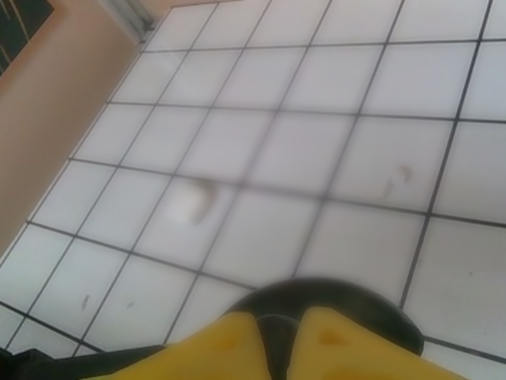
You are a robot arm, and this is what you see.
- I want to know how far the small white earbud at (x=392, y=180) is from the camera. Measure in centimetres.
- around 47.6 cm
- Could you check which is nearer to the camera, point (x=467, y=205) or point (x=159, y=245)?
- point (x=467, y=205)
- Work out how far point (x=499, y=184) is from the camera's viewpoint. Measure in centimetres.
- around 42.6 cm
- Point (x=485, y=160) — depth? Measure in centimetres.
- around 44.3 cm
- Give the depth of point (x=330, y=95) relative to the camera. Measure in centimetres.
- around 57.1 cm
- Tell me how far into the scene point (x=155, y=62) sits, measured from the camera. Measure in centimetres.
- around 77.7 cm
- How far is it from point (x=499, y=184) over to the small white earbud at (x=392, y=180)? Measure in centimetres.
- around 9.1 cm
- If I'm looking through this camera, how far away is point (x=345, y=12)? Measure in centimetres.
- around 63.4 cm
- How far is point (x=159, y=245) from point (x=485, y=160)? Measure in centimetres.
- around 33.1 cm
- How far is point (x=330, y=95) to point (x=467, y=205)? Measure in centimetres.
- around 20.4 cm
